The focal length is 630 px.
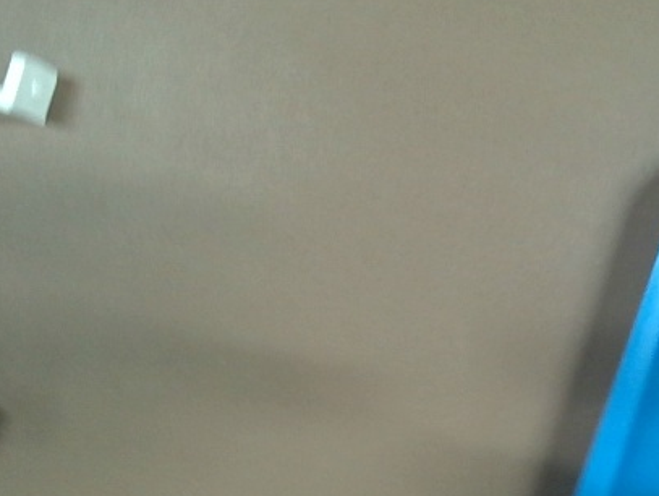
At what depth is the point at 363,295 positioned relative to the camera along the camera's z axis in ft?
1.037

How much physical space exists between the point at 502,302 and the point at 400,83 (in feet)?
0.387

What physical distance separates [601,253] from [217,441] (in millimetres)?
219

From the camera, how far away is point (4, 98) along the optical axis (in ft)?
1.032

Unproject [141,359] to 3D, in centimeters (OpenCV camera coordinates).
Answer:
(-9.7, 5.8, 33.6)

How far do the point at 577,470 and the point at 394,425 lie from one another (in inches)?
3.84

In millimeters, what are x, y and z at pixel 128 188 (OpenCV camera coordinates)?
(-99, -29, 333)

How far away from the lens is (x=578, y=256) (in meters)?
0.298

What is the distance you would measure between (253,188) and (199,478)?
15.5 cm

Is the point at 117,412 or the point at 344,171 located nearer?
the point at 344,171

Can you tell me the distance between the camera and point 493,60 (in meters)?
0.302

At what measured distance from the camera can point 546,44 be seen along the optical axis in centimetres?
29.7

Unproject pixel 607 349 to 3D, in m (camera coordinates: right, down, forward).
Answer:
(0.139, 0.050, 0.297)

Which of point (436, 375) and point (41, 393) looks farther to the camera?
point (41, 393)

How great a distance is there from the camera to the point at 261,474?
0.328 metres

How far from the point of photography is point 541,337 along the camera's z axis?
0.302 m

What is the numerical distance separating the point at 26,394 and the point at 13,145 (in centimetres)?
12.9

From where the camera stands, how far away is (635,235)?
29.3 centimetres

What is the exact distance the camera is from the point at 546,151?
29.9cm

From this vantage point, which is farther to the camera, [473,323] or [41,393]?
[41,393]

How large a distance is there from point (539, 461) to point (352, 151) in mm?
184
